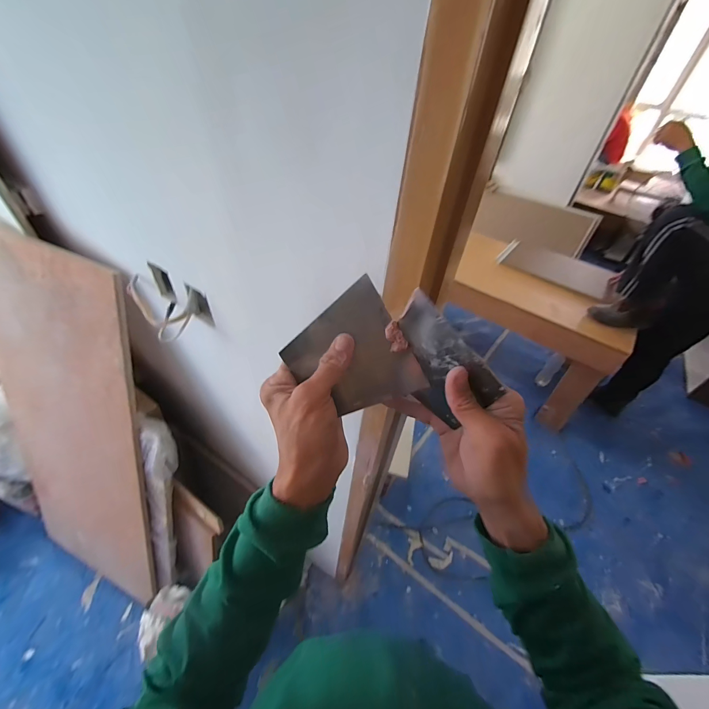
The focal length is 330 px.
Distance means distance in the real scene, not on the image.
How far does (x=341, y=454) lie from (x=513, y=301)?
1.878 m

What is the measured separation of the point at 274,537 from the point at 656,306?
1.905 metres

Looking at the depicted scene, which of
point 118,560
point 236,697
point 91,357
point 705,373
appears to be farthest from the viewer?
point 705,373

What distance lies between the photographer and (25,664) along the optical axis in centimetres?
110.3

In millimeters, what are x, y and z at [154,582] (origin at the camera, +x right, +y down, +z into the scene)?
(-667, 760, 1116)

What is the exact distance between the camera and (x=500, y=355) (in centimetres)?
233.4

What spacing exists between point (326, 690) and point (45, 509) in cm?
147.1

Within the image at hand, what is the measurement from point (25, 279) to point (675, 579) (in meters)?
2.504

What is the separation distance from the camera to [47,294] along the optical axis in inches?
30.39

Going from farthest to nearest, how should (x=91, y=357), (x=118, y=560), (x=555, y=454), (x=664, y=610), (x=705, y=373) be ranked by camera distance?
(x=705, y=373) > (x=555, y=454) > (x=664, y=610) > (x=118, y=560) > (x=91, y=357)

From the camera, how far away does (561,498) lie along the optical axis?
64.14 inches

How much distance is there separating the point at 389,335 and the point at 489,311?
65.18 inches

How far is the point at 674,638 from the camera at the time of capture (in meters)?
1.277

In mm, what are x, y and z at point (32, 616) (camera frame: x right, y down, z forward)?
(-1162, 944, 1207)

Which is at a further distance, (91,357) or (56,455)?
(56,455)

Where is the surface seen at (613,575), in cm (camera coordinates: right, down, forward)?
(106.4, 90.8, 137.2)

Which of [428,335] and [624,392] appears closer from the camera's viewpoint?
[428,335]

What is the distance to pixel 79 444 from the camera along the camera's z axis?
956 millimetres

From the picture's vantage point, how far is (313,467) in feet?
0.845

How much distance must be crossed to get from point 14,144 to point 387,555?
1658 millimetres

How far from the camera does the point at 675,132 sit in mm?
1208

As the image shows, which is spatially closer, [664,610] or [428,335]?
[428,335]

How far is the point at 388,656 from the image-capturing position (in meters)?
0.377
